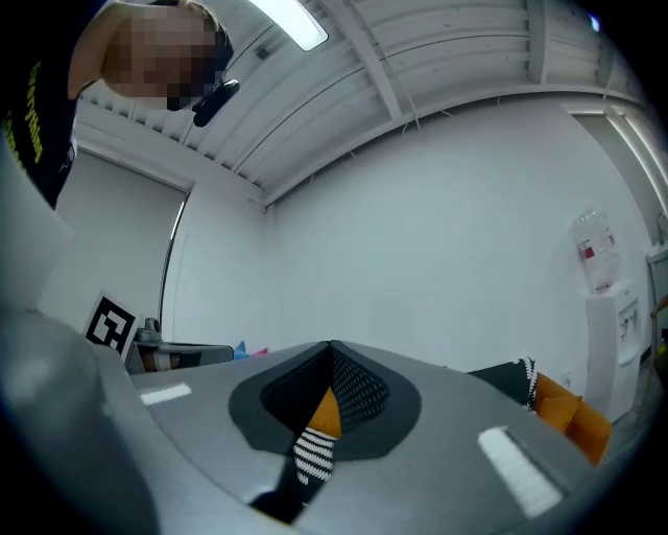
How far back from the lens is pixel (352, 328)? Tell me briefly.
Measured from the camera, pixel (352, 328) is 1.12 metres away.
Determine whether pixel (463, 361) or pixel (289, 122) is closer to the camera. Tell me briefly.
Between pixel (463, 361) and pixel (289, 122), the lens is nearest to pixel (463, 361).
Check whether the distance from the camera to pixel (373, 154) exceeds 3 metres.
No
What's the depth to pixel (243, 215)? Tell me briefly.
The distance from the camera to pixel (243, 215) is 1.66 metres.
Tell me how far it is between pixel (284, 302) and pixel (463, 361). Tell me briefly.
The straight-line distance between pixel (284, 302) and pixel (463, 361) is 1.56 metres.
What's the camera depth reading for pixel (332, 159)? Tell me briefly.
Pixel (332, 159) is at a depth of 1.46 metres.
